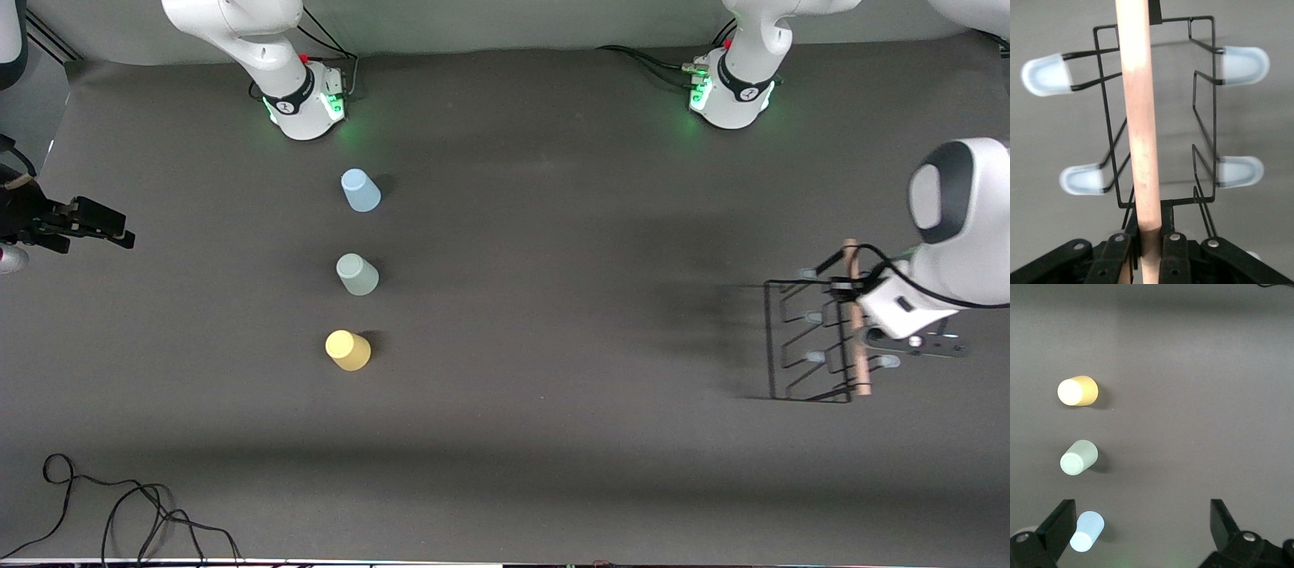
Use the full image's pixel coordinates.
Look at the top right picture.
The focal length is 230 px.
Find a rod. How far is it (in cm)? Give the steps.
Position in the image: (1138, 118)
Endpoints: (1129, 142), (1156, 140)
Apparent span = √((1156 − 1129)² + (142 − 140)²) = 27 px
True span ≈ 1.2 cm
Distance from the camera = focal length × true span ÷ apparent span = 230 × 1.2 ÷ 27 = 10.2 cm
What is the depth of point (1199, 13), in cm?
33.4
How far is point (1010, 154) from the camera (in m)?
0.426
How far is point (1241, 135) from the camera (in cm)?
39.2
